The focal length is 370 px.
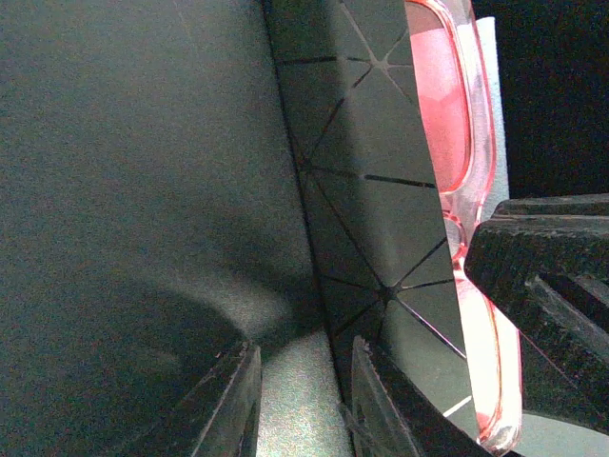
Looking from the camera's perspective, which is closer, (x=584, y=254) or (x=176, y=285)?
(x=584, y=254)

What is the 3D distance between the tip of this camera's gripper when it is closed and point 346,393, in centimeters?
2.4

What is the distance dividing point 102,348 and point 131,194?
3.5cm

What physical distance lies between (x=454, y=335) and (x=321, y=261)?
0.125 feet

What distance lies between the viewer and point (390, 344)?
0.290 feet

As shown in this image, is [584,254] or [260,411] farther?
[260,411]

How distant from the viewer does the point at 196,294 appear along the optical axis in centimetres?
9.2

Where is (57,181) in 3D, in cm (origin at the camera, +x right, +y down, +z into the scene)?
(-5.2, -1.0, 7.7)

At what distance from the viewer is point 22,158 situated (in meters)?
0.074

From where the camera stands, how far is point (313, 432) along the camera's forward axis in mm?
108

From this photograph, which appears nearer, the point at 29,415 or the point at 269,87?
the point at 29,415

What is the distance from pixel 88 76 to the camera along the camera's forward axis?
8.0 cm

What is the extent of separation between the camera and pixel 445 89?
10.2cm

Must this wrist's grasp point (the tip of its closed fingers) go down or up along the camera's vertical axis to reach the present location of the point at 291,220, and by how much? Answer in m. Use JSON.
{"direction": "up", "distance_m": 0.036}

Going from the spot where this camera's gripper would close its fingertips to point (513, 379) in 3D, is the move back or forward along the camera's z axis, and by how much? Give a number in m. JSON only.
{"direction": "forward", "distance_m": 0.019}

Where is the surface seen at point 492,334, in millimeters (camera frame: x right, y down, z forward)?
(57, 31, 113)

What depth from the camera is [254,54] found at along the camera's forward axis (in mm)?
99

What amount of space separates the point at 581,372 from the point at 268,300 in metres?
0.072

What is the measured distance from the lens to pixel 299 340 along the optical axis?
107 millimetres

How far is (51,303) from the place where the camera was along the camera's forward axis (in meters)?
0.077

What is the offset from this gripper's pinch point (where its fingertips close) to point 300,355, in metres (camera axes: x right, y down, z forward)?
(-0.002, 0.002, 0.011)

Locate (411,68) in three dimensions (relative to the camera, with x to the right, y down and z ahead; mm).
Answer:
(24, -37, 85)

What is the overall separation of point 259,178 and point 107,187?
37 mm

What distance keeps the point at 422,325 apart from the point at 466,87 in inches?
2.63

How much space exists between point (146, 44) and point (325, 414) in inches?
4.31
